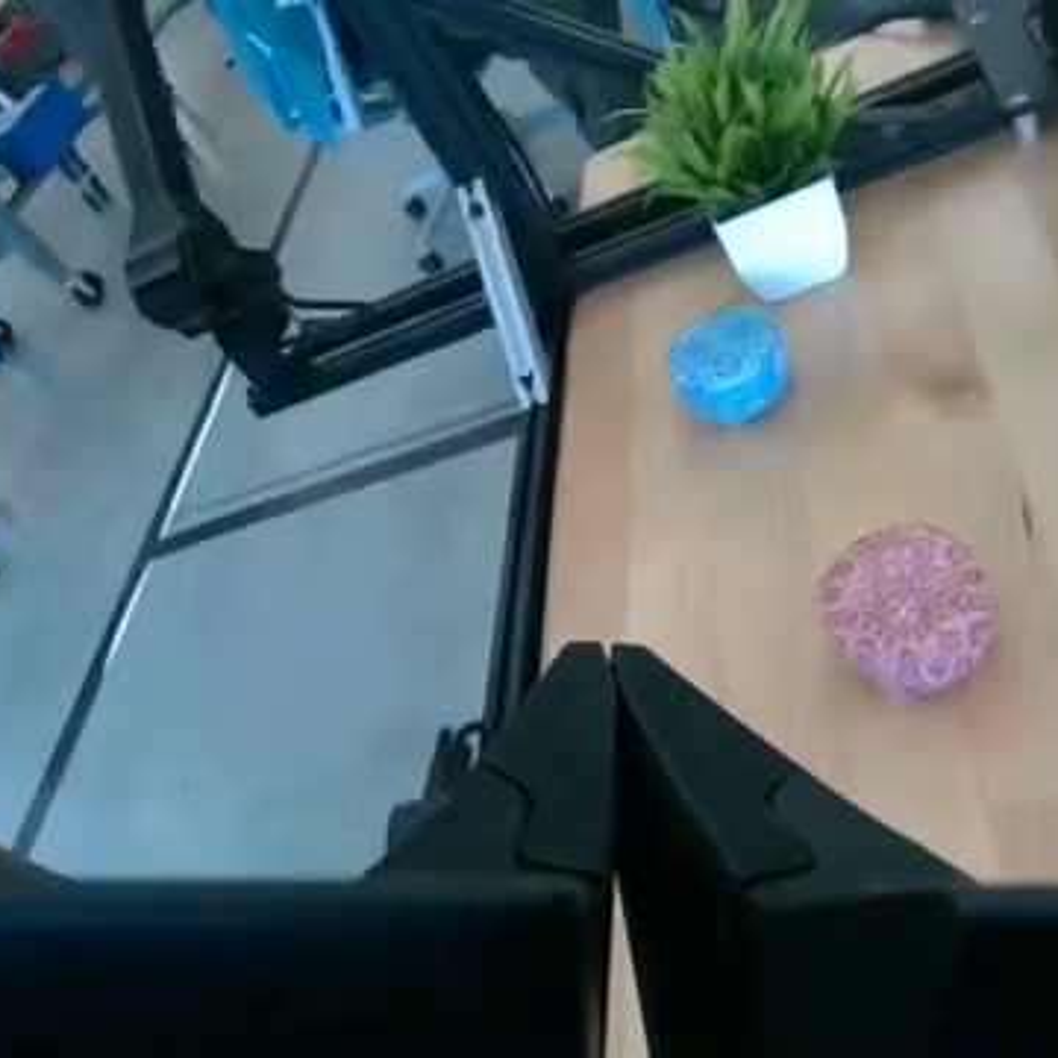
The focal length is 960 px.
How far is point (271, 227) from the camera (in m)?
3.55
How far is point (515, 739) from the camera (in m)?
0.08
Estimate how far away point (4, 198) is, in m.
3.83
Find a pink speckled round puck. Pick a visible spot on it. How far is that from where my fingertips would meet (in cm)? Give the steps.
Where the fingertips would meet: at (617, 684), depth ≈ 10.9 cm
Pink speckled round puck: at (903, 586), depth ≈ 36.5 cm
Forward = object depth − fingertip depth = 36.5 − 10.9 = 25.6 cm
Right of the fingertips ≈ 13.5 cm
Down from the fingertips ≈ 0.6 cm
Total distance = √(forward² + right² + down²) = √(25.6² + 13.5² + 0.6²) = 28.9 cm
